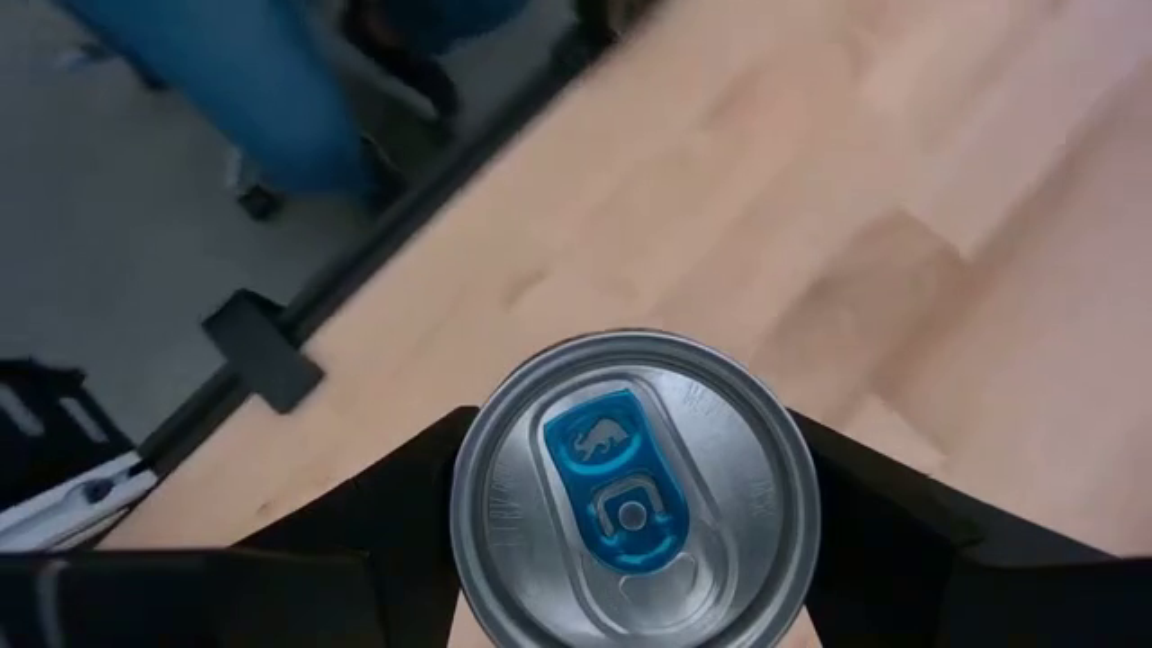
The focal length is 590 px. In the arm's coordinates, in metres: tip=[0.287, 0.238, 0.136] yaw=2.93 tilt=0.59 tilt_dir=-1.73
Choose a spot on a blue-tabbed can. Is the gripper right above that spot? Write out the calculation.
Blue-tabbed can: at (630, 495)
Where the gripper would land: (627, 425)
Offset right in the picture ~ -0.001 m
Offset up in the picture ~ -0.010 m
Picture right, in the arm's axes = (cos(yaw), sin(yaw)) = (cos(2.93), sin(2.93)) = (-0.978, 0.210)
Picture up, in the arm's axes = (-sin(yaw), cos(yaw)) = (-0.210, -0.978)
Move = offset right * picture right + offset up * picture up = -0.001 * (-0.978, 0.210) + (-0.010) * (-0.210, -0.978) = (0.003, 0.010) m
Goal = tip + move = (0.287, 0.238) + (0.003, 0.010) = (0.290, 0.248) m
Distance to move = sqrt(0.003**2 + 0.010**2) = 0.010 m
Lined up (within 0.02 m)? 0.010 < 0.02, so yes
